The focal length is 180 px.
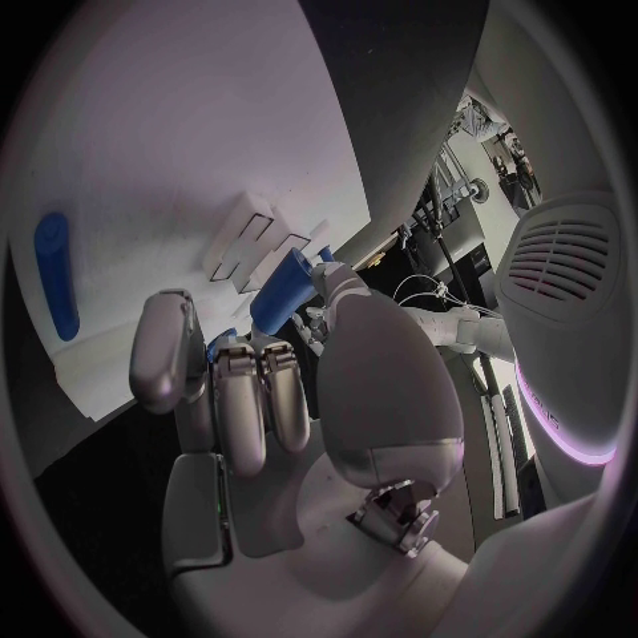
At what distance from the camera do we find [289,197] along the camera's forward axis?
11.8cm

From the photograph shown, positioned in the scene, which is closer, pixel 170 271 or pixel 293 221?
pixel 170 271

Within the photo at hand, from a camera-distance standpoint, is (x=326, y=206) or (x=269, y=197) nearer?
(x=269, y=197)

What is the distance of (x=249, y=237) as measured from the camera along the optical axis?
10.4 centimetres

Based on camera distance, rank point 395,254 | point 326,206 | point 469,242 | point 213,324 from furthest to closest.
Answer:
point 395,254 > point 469,242 > point 213,324 > point 326,206

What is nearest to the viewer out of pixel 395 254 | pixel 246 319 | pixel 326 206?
pixel 326 206

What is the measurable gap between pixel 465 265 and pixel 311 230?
274.4cm

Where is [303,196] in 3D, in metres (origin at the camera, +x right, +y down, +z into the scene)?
(-0.009, -0.076, 0.126)

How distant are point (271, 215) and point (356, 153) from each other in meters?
0.082

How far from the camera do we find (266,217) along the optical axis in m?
0.098

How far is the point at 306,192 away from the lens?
124mm

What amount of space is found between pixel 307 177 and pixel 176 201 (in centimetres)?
8.5

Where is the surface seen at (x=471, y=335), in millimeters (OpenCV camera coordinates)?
(465, 41, 410)

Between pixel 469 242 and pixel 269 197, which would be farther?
pixel 469 242

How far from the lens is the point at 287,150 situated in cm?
8.0

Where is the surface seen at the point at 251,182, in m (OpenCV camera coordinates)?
(-0.035, -0.061, 0.085)

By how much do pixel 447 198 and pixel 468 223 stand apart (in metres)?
0.234

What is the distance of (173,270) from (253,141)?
0.081m

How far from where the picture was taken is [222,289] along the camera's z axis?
0.166 metres

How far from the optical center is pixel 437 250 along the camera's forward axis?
1179 millimetres

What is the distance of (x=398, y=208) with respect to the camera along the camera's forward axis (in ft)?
1.205

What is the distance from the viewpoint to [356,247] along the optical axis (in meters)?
0.469

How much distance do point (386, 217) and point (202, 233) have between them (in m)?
0.401
